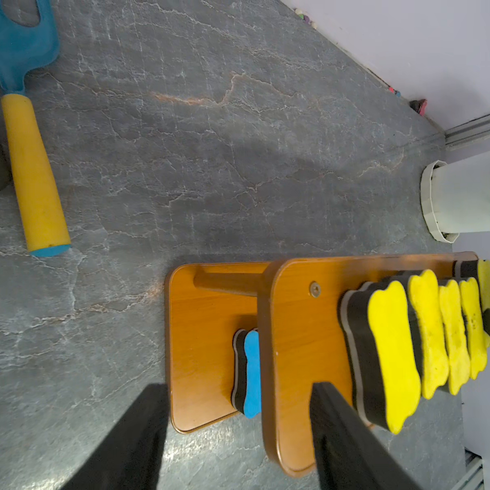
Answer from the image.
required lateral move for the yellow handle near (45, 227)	left
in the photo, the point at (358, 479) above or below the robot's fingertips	below
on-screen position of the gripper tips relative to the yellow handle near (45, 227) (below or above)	below
